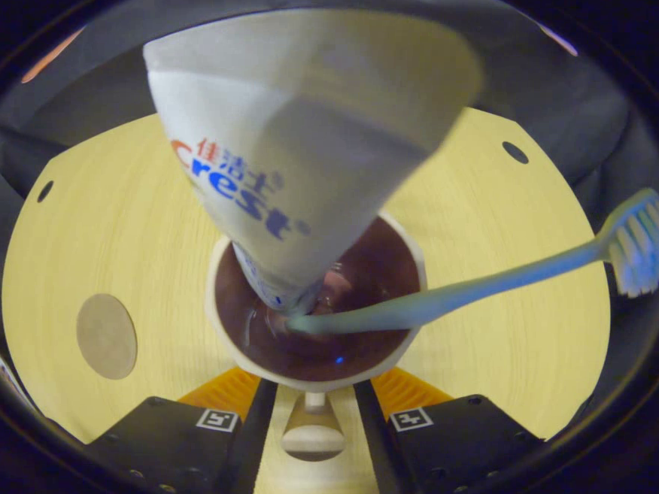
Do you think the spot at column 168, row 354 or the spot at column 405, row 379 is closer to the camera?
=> The spot at column 405, row 379
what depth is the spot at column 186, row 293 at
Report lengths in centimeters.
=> 16.4 centimetres
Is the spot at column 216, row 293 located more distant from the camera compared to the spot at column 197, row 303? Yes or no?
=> No
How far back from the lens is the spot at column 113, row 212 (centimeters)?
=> 18.7 centimetres
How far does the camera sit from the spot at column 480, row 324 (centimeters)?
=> 17.2 centimetres
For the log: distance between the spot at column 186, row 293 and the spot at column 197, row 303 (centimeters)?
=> 1.4 centimetres
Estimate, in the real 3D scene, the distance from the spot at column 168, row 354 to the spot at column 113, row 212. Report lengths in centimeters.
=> 19.1 centimetres
